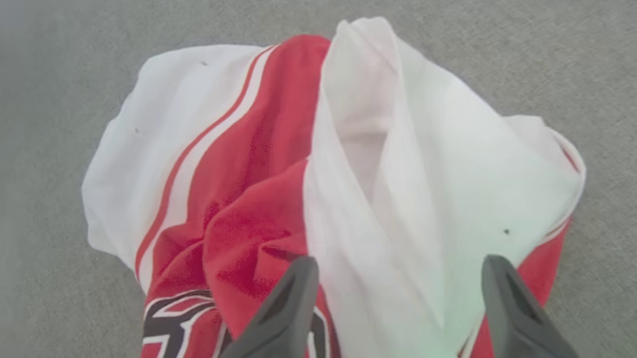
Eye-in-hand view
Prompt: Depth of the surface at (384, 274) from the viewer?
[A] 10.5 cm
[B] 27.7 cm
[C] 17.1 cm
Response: A

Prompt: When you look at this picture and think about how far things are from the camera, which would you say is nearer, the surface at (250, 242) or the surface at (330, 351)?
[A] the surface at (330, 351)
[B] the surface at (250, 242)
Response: A

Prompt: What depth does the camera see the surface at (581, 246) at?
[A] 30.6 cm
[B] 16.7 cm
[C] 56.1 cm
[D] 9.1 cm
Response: B

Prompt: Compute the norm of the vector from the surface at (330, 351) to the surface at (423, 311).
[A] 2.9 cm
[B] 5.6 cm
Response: A

